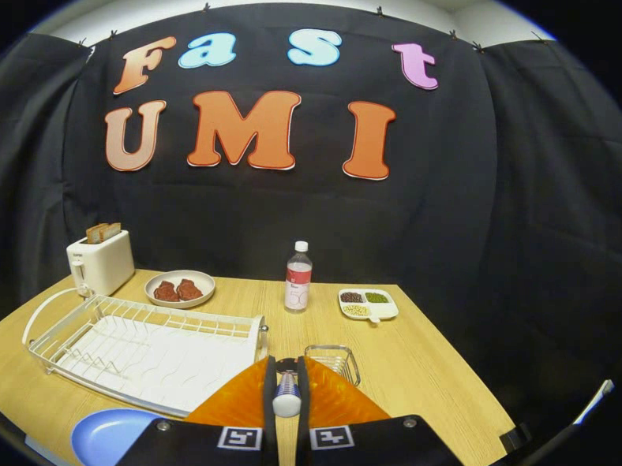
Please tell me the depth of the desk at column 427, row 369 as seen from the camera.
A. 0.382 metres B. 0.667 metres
A.
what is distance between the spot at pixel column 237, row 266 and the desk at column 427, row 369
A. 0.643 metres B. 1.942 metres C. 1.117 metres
A.
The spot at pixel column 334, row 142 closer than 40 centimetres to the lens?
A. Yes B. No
B.
